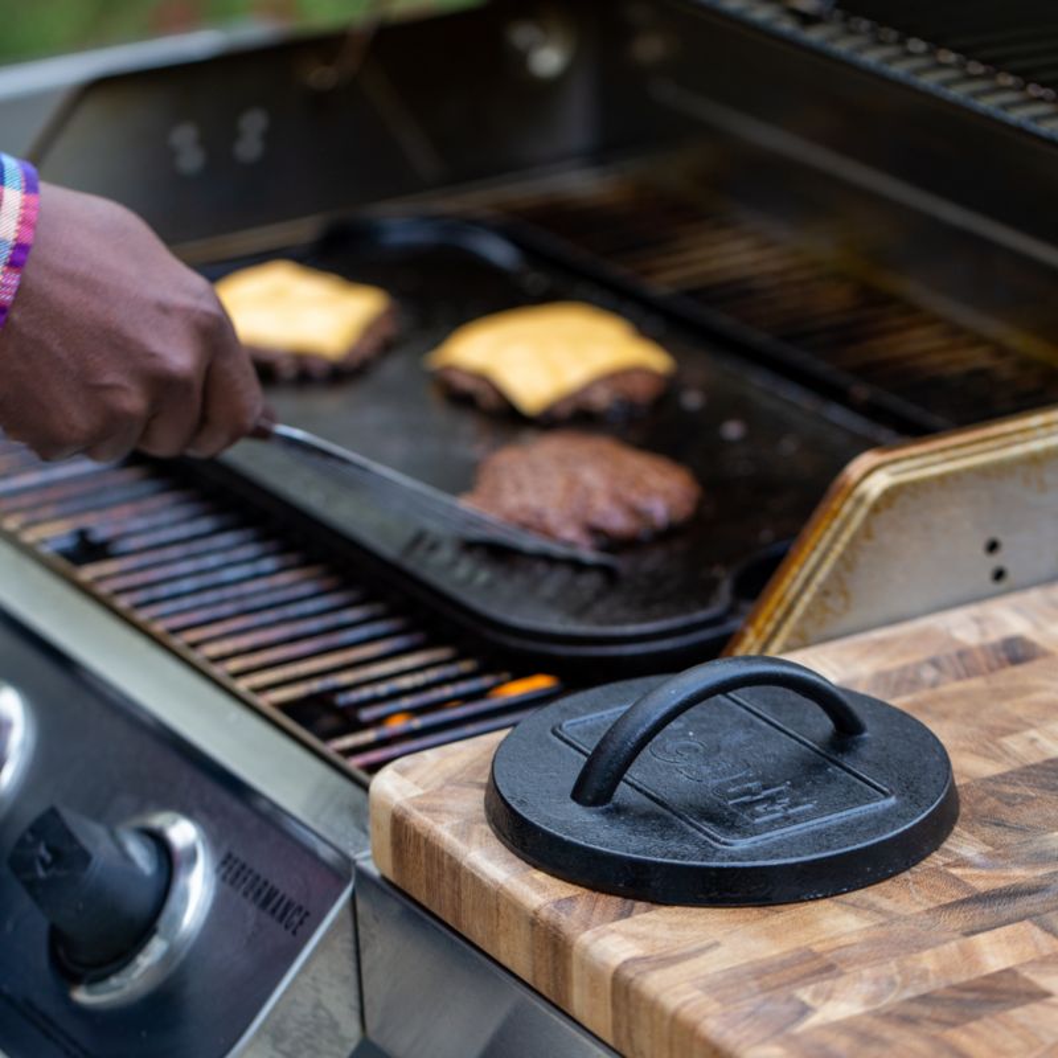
Of the stainless steel trim located at (168, 921) and the melted cheese slice located at (548, 352), the shallower in depth is the stainless steel trim.
From where the picture was taken, the cast iron griddle is about 1.41 m away.
The metal spatula located at (423, 500) and the point at (761, 709) sit about 0.28 m from each other.
Of the metal spatula and the cast iron press, the camera is farther from the metal spatula.
The camera's distance to the point at (656, 431) comes out to 1.42 m.
